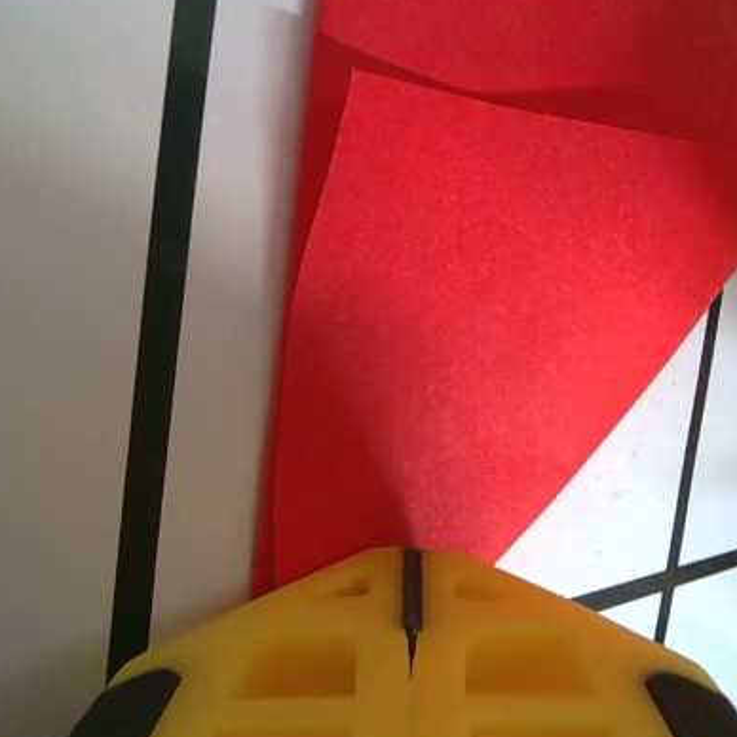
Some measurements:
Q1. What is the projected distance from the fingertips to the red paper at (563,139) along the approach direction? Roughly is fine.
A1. 0.03 m or so.

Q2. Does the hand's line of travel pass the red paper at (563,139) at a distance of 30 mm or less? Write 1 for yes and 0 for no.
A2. 0

